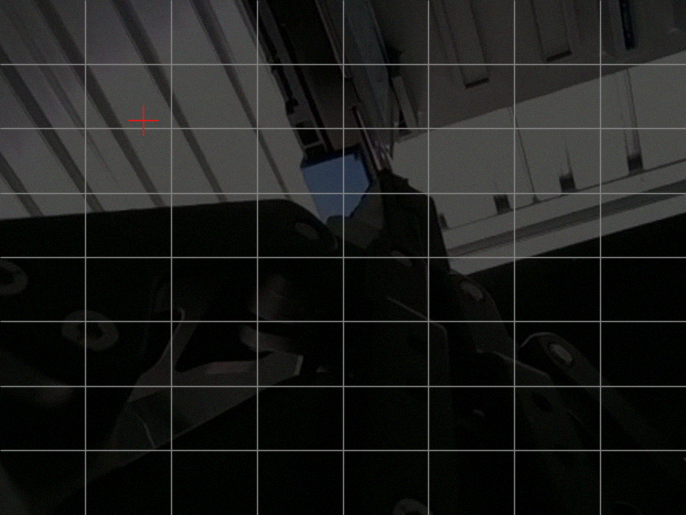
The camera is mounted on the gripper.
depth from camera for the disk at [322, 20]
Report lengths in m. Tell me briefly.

About 0.186 m.

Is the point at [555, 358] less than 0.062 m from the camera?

No.

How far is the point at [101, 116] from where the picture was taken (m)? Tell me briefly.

0.368 m from the camera.

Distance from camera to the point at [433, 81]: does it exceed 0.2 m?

Yes.

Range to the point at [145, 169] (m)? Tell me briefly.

Depth: 0.385 m.

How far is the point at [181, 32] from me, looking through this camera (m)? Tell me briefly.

Its depth is about 0.341 m.

